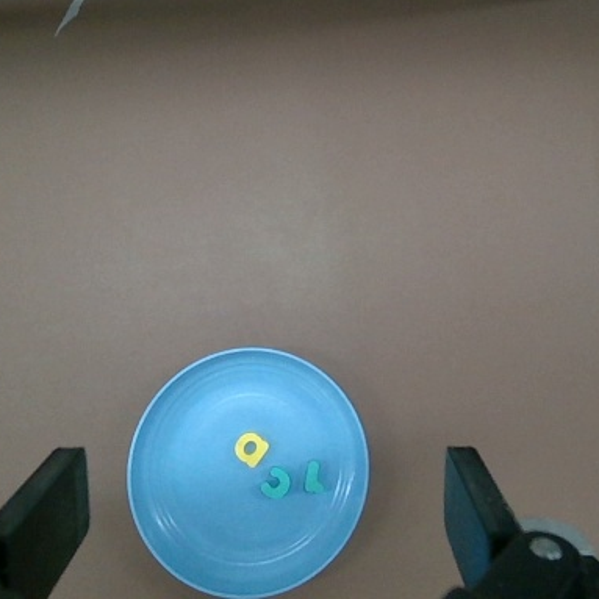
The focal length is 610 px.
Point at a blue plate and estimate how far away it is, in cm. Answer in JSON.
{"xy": [233, 540], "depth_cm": 50.1}
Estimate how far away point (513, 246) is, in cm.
57.5
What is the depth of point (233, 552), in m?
0.498
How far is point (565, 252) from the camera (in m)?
0.578
